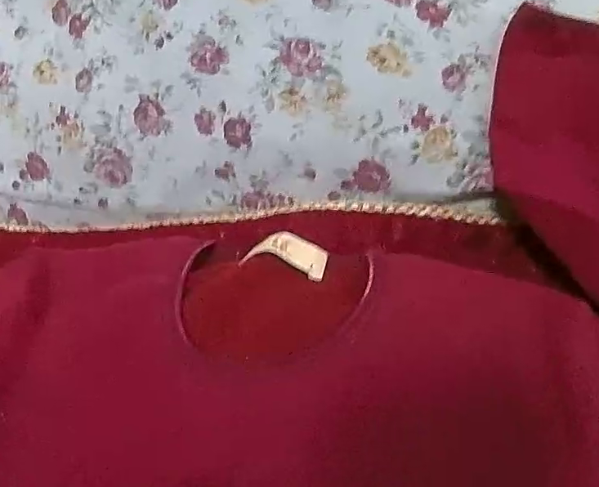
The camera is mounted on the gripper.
Prompt: I'd like the distance from the camera to point (127,399). Report lengths in mm.
Response: 198

Prompt: I'd like the distance from the camera to point (374,172). Report lengths in mm.
Response: 331

Prompt: I'd like the distance from the camera to point (561,321). Report lengths in mm.
Response: 215

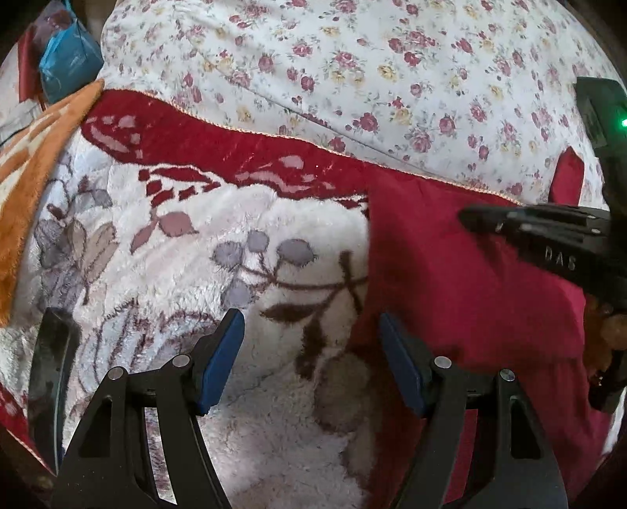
Prompt: I'd like the distance from the camera to point (318,381). Report lengths in mm.
Response: 120

Prompt: I'd like the distance from the camera to point (449,83). Report lengths in mm.
Response: 225

Prompt: I'd like the distance from the camera to point (181,119). Report lengths in mm.
Response: 274

